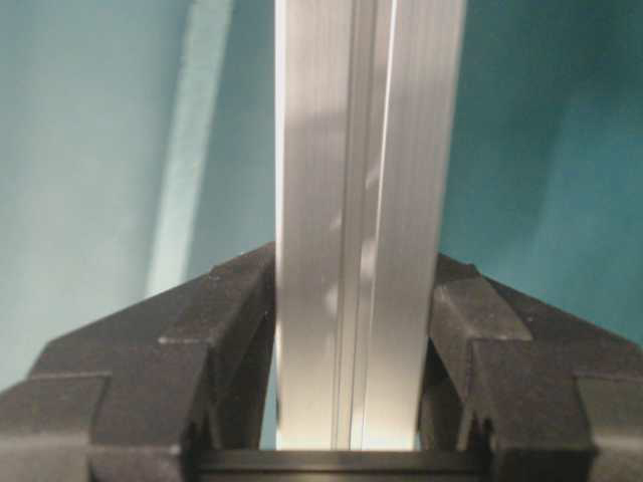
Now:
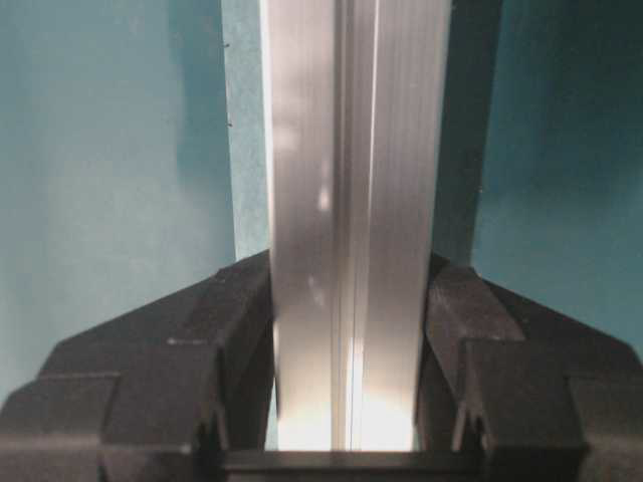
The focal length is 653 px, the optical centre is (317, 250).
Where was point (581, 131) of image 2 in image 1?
hidden
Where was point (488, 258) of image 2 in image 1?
hidden
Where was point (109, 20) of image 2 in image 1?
out of view
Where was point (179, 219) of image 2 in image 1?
[128, 115]
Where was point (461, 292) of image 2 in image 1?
on the gripper
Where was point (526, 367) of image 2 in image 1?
on the gripper
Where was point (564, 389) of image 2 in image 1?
on the gripper
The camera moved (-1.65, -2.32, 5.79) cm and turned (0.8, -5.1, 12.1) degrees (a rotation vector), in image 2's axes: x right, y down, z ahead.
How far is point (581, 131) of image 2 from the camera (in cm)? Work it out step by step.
In image 1: hidden, so can't triangulate
Depth by eye: about 16.9 cm
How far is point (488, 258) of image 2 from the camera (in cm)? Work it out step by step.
In image 1: hidden, so can't triangulate
Depth by eye: about 18.4 cm
